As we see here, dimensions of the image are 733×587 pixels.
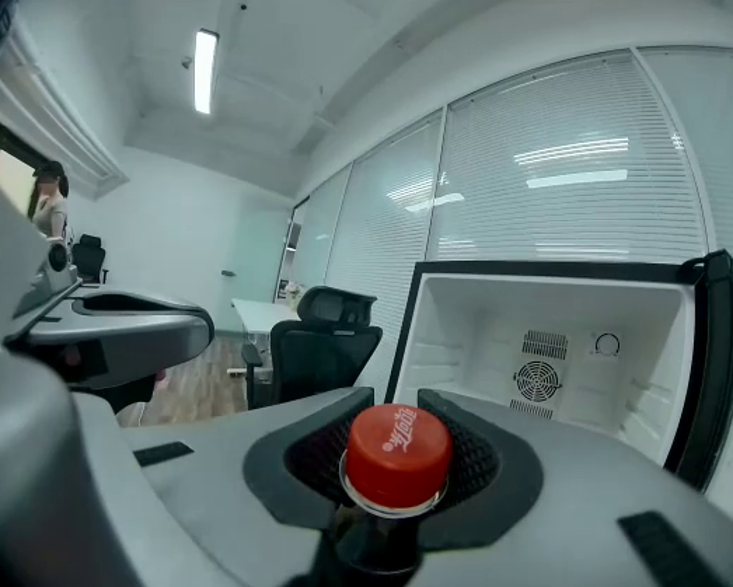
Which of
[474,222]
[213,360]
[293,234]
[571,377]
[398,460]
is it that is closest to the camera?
[398,460]

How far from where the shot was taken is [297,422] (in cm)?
6.9

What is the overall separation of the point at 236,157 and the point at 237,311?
9.726 feet

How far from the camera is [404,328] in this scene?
1.204 ft

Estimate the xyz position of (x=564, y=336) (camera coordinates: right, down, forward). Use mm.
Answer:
(375, 89, 300)

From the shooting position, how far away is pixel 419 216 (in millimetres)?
1075

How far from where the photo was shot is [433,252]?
3.149ft

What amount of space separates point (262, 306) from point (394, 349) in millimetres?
1597

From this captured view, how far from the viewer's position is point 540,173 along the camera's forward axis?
22.54 inches

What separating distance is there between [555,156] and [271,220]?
381.3cm

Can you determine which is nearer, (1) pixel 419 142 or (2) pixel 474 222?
(2) pixel 474 222

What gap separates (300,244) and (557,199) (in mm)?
2705

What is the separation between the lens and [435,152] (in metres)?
1.048

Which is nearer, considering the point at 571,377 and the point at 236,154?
the point at 571,377

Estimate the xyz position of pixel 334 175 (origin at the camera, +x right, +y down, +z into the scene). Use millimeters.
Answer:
(-397, -1343, 2243)

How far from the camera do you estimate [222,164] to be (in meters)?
2.867

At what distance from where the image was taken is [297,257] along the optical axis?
272.0 cm

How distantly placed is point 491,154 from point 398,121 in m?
1.022

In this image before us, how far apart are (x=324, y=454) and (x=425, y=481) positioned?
38mm

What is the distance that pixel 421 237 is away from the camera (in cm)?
104.6

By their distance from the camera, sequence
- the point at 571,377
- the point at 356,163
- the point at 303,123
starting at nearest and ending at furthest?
the point at 571,377
the point at 356,163
the point at 303,123

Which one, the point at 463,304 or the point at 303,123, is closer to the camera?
the point at 463,304

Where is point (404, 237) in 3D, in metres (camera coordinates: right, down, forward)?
(0.210, -0.317, 1.151)
